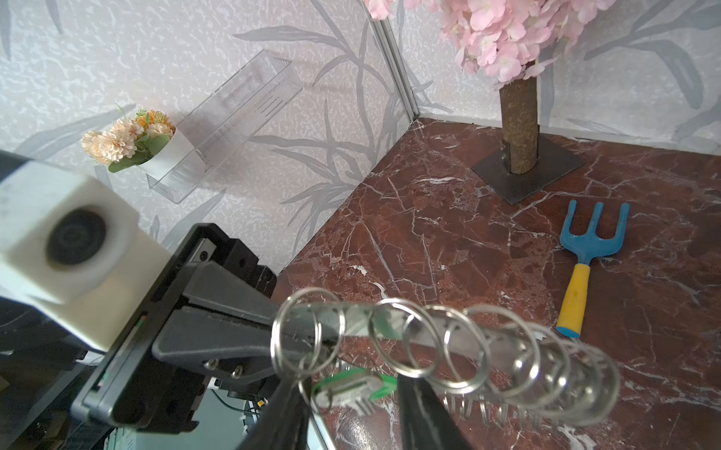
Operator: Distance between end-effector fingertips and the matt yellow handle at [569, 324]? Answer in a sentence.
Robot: The gap between the jaw tips and the matt yellow handle at [569, 324] is about 0.391 m.
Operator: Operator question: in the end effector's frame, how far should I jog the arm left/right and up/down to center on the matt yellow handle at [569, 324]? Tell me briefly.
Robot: Shift 0.292 m right and 0.175 m down.
